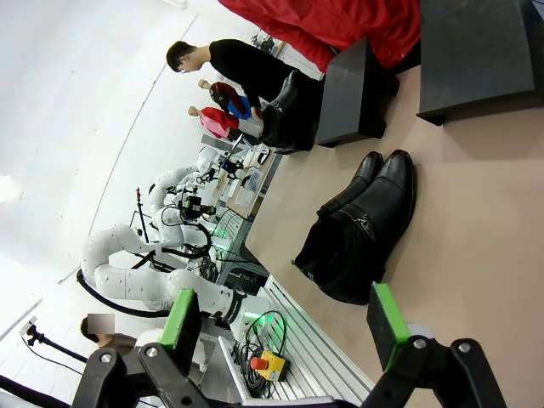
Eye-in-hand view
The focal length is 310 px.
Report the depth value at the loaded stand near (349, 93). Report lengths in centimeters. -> ~65.9 centimeters.
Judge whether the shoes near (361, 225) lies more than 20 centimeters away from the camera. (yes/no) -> Yes.
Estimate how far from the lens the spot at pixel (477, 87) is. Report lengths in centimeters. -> ~31.2 centimeters.
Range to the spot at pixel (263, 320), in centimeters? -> ~106.9 centimeters.
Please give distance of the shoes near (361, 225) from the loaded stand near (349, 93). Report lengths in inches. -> ~14.4 inches.
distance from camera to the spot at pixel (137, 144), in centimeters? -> ~425.0 centimeters.
